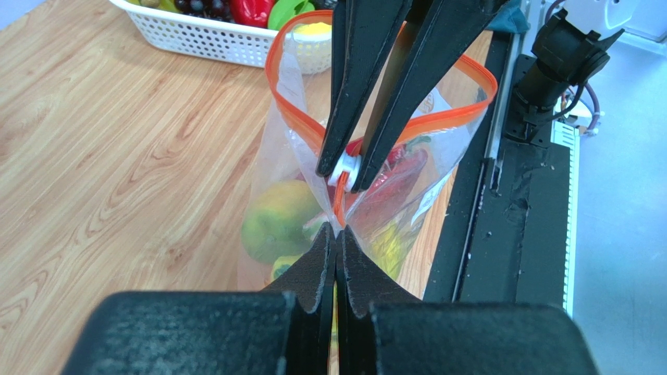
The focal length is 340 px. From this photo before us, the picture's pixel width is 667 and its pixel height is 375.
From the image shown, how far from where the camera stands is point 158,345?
3.0 cm

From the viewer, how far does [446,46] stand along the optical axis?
10.2 cm

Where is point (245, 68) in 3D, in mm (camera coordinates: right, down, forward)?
(-143, -188, 519)

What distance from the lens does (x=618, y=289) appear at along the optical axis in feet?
1.340

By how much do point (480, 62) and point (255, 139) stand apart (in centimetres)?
41.4

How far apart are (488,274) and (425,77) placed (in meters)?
0.355

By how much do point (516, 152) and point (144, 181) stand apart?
0.507m

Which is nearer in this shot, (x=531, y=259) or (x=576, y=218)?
(x=531, y=259)

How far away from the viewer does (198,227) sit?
0.392m

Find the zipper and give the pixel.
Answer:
(273, 69)

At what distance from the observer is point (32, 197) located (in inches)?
15.28

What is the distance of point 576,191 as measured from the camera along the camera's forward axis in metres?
0.470

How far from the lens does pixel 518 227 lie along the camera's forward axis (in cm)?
43.2

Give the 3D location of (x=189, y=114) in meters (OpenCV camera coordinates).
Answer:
(-0.206, -0.105, 0.467)

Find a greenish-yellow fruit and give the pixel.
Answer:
[278,222]

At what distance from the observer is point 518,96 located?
53.2 centimetres

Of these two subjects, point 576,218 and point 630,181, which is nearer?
point 576,218

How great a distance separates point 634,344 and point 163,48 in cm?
72.4

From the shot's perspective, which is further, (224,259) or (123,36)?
(123,36)
